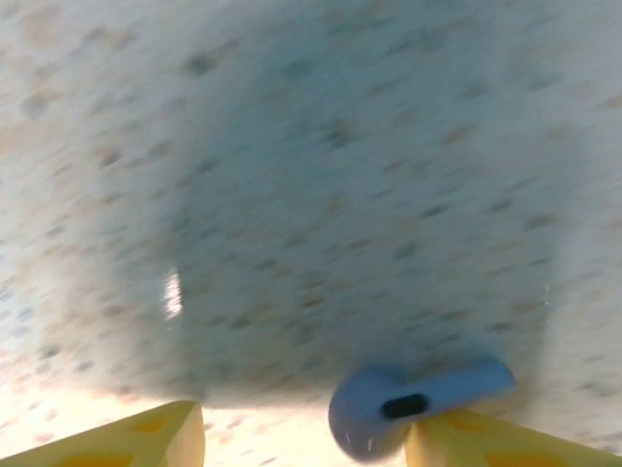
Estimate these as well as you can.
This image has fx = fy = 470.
**Question:** What distance separates the point at (256, 269) from the camera, in centimetres? Format: JSON
**Answer:** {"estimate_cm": 8.5}

**Question:** Is the point at (186, 46) or is the point at (177, 352) the farther one from the camera? Format: JSON
**Answer:** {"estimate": "point at (177, 352)"}

**Question:** Depth reading at the point at (252, 403), in centimetres? Format: JSON
**Answer:** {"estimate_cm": 9.7}

**Question:** Let me know whether the point at (616, 132) is farther from the camera than 5 cm. Format: JSON
**Answer:** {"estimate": true}

